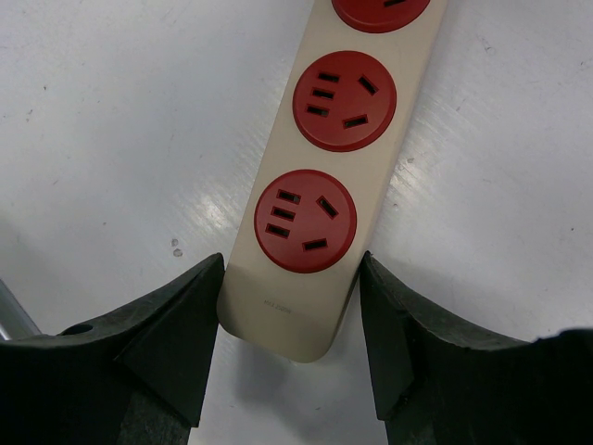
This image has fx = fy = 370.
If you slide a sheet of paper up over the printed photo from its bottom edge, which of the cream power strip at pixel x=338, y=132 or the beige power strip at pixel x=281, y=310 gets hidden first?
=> the beige power strip
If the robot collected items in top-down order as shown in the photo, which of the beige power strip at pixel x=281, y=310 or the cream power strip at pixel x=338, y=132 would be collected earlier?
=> the cream power strip
